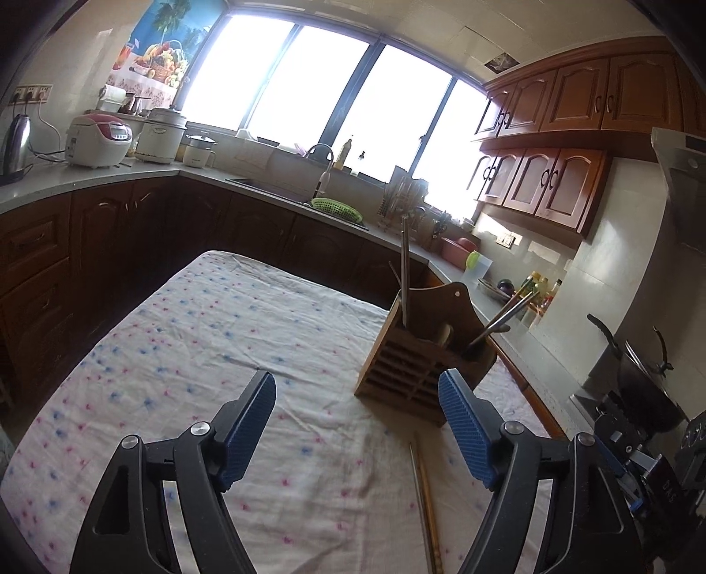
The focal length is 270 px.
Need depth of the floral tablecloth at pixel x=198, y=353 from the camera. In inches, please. 12.7 inches
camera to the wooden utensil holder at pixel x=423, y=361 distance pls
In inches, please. 14.4 inches
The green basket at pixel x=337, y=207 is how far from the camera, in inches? 61.6 inches
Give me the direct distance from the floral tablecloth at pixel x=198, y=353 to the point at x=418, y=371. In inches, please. 12.0 inches
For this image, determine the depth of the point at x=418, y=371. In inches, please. 14.7 inches
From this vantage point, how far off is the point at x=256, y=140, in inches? 71.2 inches
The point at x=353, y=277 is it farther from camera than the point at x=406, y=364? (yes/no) yes
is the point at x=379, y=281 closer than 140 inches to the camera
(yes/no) yes
